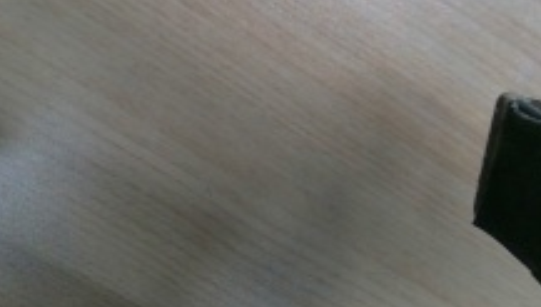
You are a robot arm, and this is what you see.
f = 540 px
From the camera's point of view, is the spot at pixel column 512, row 188 or the spot at pixel column 218, row 243 farther away? Answer in JSON.
Answer:
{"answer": "spot at pixel column 218, row 243"}
how far away is the spot at pixel column 290, row 195 from the camera in this shot
(Unit: cm) Answer in JSON.
Answer:
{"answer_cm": 11.5}
What distance is there between the spot at pixel column 3, row 178 and the spot at pixel column 263, row 245 (cm)? Answer in JSON.
Answer:
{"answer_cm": 5.5}
How far away from the viewer does the spot at pixel column 263, row 245 sit (cm)? Answer in JSON.
Answer:
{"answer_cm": 11.9}
Camera distance of the spot at pixel column 100, row 116 (cm)? Answer in JSON.
Answer:
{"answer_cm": 10.2}
